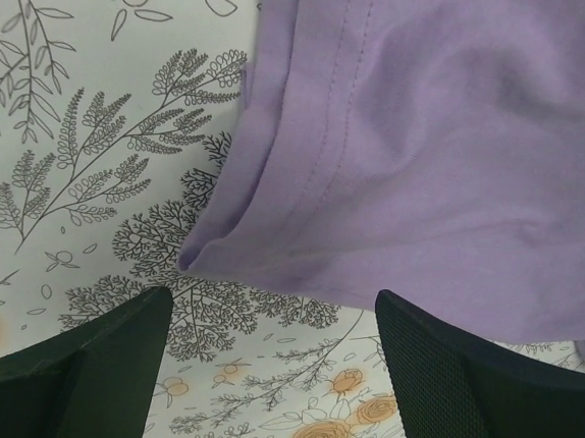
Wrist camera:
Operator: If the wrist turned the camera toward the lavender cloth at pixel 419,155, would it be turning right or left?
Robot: right
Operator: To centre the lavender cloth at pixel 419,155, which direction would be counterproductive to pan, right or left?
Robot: left
